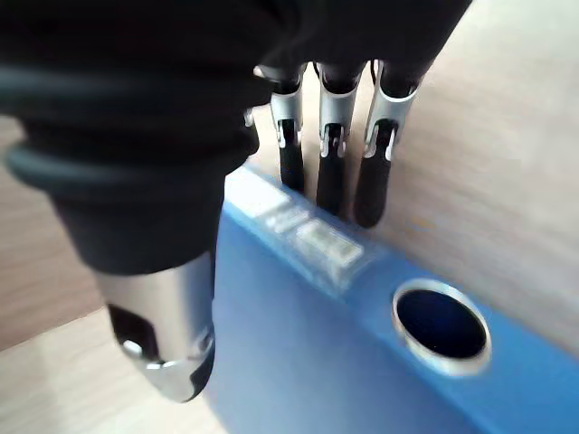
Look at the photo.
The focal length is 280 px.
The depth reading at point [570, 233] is 101 millimeters.
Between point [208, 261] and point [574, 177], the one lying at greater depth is point [574, 177].
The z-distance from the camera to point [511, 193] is 111 millimeters.
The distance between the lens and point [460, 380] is 73 millimeters.
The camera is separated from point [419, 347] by 77 millimeters.
